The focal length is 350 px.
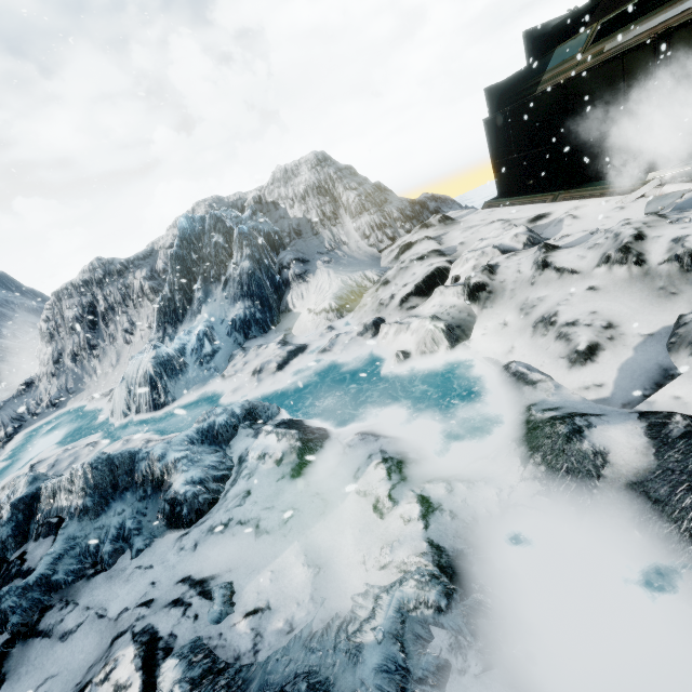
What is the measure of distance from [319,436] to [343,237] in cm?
1135

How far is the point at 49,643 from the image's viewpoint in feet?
13.7

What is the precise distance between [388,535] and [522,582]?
4.30 feet

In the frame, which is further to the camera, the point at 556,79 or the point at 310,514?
the point at 556,79

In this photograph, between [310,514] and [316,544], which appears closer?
[316,544]

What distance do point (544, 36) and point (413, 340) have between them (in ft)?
41.9

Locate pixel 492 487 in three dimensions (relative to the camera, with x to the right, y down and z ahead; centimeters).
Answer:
(168, 162, 397)

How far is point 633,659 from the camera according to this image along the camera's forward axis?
8.41 feet

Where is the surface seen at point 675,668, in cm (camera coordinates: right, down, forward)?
(233, 228, 245)

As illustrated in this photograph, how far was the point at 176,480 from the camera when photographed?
221 inches

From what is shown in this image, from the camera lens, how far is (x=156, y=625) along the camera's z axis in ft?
12.2

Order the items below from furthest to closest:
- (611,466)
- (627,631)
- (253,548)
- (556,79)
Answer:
1. (556,79)
2. (253,548)
3. (611,466)
4. (627,631)

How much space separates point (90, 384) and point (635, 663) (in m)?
18.9

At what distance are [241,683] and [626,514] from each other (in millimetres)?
3769

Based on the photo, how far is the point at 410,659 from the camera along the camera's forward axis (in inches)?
109

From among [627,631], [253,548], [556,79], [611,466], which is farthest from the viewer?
[556,79]

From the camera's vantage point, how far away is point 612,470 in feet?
11.3

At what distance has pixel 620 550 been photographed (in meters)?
3.10

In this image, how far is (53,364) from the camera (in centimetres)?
1617

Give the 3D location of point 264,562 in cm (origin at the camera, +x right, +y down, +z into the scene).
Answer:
(-98, 260, 415)

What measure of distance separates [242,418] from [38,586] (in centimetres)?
350

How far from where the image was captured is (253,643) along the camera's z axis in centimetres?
330

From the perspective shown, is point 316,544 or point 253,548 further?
point 253,548
